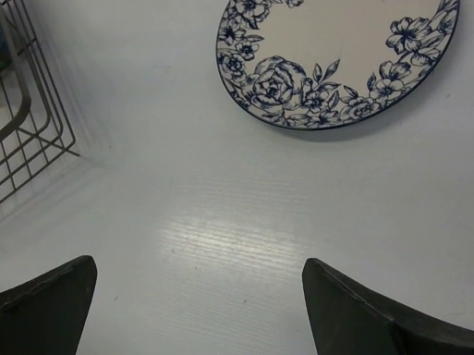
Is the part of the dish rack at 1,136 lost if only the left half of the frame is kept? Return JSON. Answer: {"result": "no"}
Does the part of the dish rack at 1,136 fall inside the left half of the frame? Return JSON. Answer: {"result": "yes"}
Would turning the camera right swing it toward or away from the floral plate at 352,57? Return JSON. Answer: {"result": "toward"}
